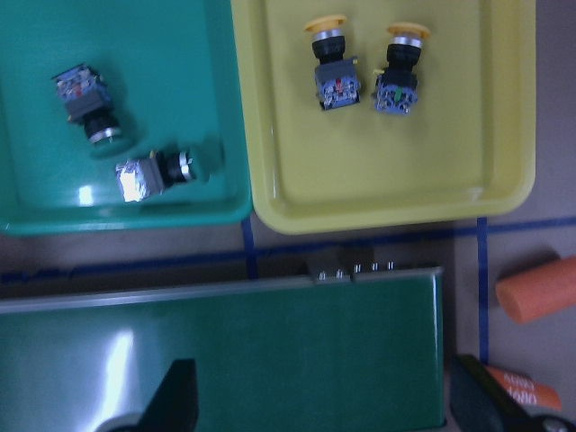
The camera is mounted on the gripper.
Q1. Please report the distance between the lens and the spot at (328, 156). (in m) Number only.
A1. 0.406

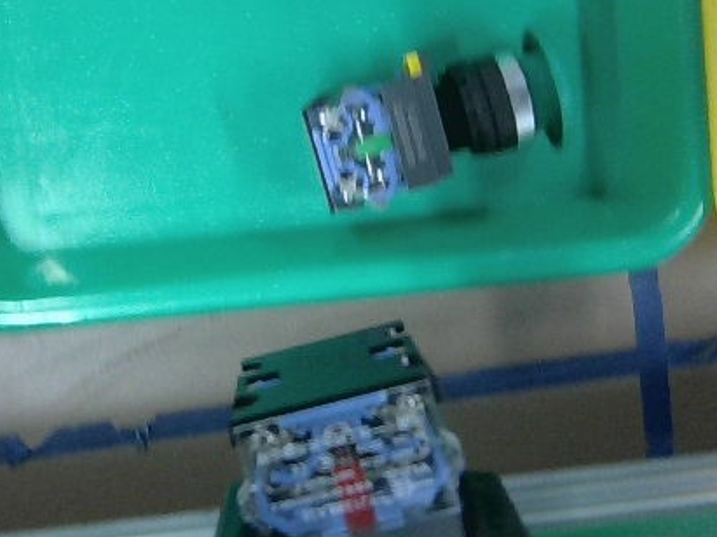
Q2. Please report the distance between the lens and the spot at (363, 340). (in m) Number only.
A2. 0.182

